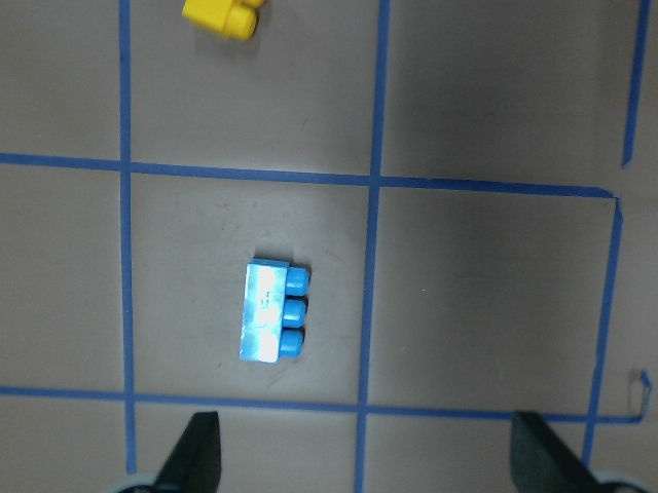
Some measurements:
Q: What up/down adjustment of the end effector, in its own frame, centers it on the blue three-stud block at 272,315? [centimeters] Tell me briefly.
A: It's 3.9 cm down in the gripper's frame.
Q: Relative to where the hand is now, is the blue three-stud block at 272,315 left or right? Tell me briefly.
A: Left, no doubt.
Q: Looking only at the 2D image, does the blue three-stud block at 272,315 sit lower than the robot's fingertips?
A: No.
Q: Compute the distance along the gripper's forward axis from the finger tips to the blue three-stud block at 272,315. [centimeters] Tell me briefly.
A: The blue three-stud block at 272,315: 28.6 cm.
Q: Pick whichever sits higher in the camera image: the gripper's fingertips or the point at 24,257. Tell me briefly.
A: The point at 24,257 is higher in the camera image.
